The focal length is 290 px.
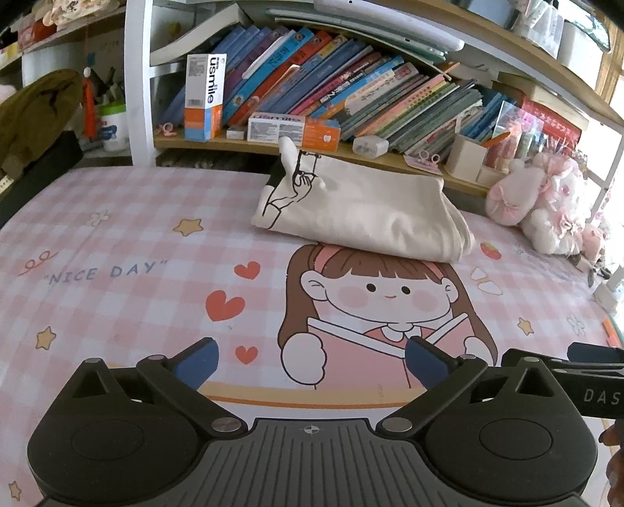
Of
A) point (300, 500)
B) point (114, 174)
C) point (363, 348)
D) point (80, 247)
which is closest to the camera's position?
point (300, 500)

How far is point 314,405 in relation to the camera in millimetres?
183

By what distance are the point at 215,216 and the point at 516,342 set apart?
0.369m

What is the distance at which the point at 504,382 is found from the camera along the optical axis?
0.241 feet

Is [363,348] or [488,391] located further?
[363,348]

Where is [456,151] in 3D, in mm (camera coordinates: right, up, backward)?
(251, 204, -437)

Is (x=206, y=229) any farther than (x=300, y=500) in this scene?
Yes

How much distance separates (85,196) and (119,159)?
168 mm

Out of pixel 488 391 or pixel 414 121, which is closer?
pixel 488 391

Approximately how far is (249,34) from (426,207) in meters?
0.393

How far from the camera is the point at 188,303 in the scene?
0.231 m

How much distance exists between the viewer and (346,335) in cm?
23.1

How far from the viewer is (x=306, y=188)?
32.3 cm

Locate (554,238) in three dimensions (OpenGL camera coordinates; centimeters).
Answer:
(39.8, 5.0, -35.6)

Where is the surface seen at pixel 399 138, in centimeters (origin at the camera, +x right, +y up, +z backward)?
(15.2, 22.9, -46.2)

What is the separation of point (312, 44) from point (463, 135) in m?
0.310

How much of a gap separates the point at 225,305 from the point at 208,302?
1.5 cm

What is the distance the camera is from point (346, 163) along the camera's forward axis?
384 millimetres

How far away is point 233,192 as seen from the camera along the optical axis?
37.6 cm

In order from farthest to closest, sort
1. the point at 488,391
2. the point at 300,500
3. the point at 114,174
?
1. the point at 114,174
2. the point at 488,391
3. the point at 300,500

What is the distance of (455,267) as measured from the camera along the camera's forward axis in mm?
323

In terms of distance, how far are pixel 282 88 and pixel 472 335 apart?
449 millimetres

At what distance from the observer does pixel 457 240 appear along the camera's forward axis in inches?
11.88
